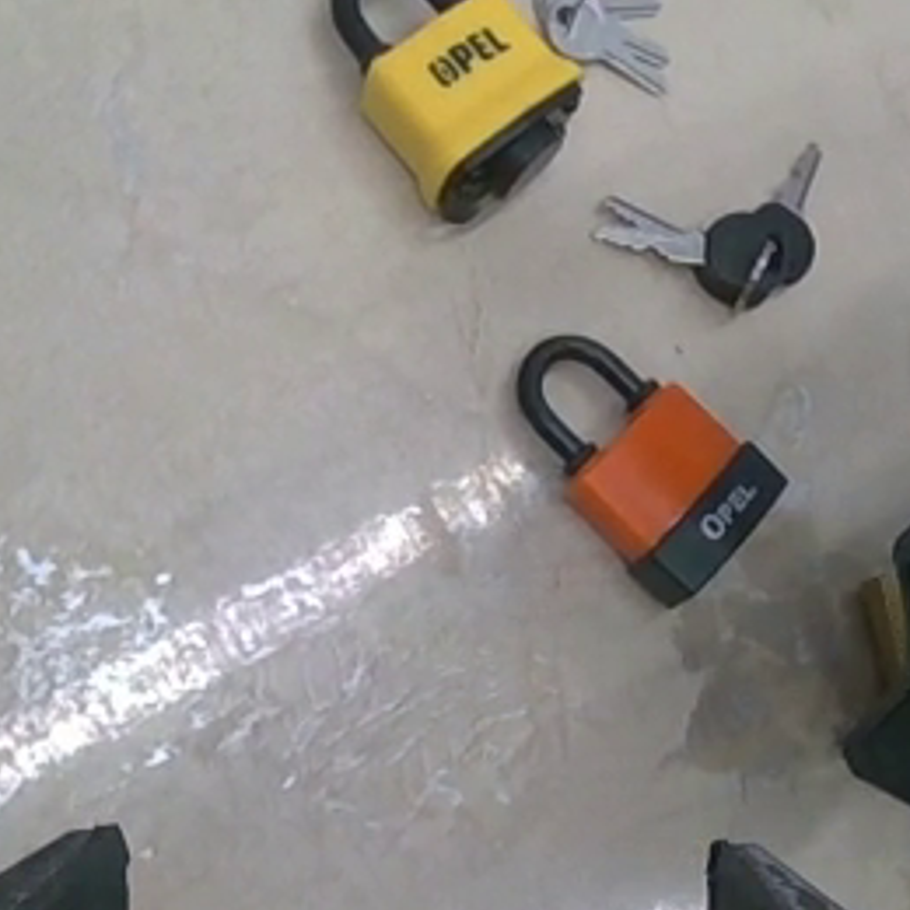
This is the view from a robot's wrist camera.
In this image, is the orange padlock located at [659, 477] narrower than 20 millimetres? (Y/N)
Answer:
N
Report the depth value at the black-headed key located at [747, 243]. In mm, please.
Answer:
around 373 millimetres
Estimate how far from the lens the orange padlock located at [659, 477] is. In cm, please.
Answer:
around 34.2 centimetres
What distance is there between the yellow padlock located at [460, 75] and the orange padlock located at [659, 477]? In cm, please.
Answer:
around 11.0 centimetres
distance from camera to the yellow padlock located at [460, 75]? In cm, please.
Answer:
around 33.4 centimetres
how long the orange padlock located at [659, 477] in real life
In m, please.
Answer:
around 0.073 metres
